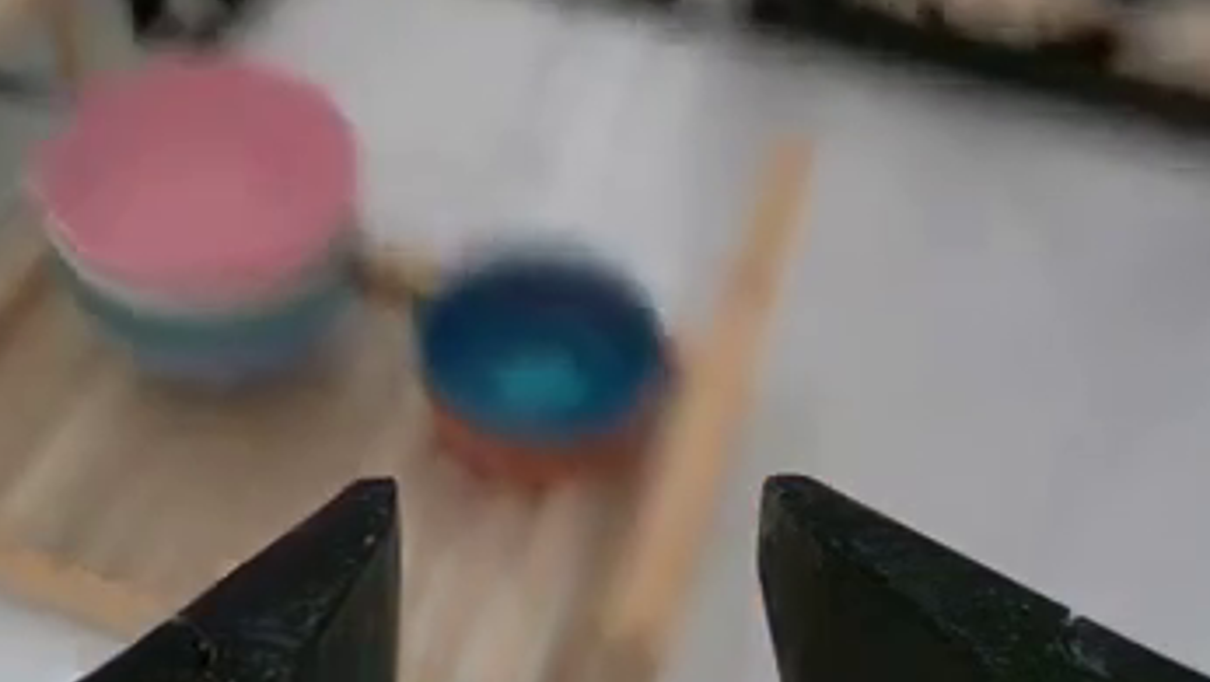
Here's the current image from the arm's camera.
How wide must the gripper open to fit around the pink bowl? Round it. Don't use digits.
Fifteen centimetres.

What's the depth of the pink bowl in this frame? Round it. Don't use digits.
Fifty-seven centimetres.

